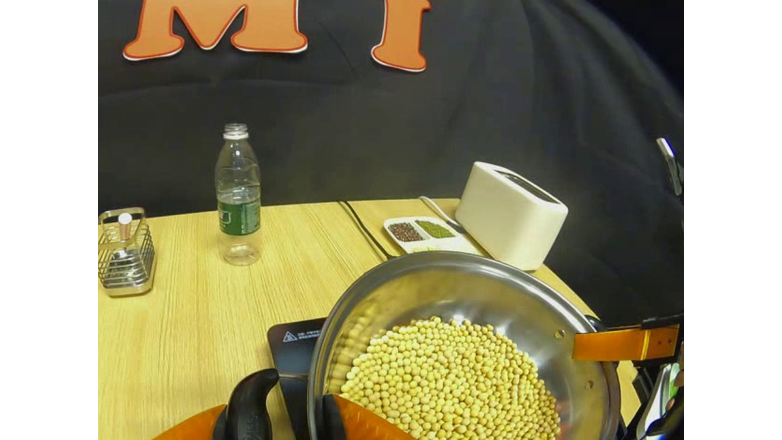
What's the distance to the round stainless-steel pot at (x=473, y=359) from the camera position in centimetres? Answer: About 24.7 centimetres.
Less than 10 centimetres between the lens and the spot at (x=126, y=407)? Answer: No
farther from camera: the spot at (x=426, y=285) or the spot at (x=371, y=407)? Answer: I'd go with the spot at (x=426, y=285).
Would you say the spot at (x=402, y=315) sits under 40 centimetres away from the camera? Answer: Yes
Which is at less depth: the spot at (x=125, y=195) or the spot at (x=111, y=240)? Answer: Going with the spot at (x=111, y=240).
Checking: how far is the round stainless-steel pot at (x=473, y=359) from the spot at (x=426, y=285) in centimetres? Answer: ~9.3 centimetres
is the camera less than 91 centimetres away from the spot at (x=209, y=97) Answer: Yes
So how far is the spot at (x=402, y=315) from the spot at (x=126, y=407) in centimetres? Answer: Somewhere around 28.9 centimetres.
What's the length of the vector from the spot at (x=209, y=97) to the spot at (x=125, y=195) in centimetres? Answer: 31.3 centimetres or so.
